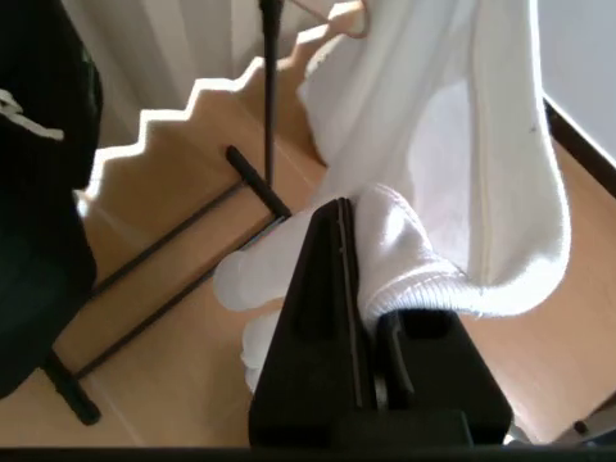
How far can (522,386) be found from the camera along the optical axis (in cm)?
123.1

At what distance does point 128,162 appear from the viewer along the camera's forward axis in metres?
1.34

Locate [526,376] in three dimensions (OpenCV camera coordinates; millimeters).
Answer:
(659, 439, 1241)

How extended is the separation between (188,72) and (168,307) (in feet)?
2.27

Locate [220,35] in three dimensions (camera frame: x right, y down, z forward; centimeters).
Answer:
(-25.1, -55.9, 120.6)

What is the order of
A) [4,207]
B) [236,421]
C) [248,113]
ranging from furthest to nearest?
[248,113] > [236,421] > [4,207]

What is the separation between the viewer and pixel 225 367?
3.901ft

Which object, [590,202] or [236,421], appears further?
[590,202]

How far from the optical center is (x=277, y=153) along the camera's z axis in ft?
4.53

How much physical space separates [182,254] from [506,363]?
3.371 feet

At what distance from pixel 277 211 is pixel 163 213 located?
1.140ft

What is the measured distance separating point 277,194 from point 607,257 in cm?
113.0

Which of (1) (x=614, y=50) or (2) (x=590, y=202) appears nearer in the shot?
(1) (x=614, y=50)

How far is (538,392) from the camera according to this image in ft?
4.03

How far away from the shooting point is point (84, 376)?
115.1 cm

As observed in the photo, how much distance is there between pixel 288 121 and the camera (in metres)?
1.42

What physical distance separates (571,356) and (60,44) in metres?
1.48

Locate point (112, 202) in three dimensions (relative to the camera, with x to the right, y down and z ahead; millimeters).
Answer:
(-595, -89, 1297)

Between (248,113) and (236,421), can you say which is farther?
(248,113)

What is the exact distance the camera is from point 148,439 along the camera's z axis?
1113 millimetres

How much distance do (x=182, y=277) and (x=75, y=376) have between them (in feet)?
1.24

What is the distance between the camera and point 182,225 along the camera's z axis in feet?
4.20

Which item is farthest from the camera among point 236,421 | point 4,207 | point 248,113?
point 248,113
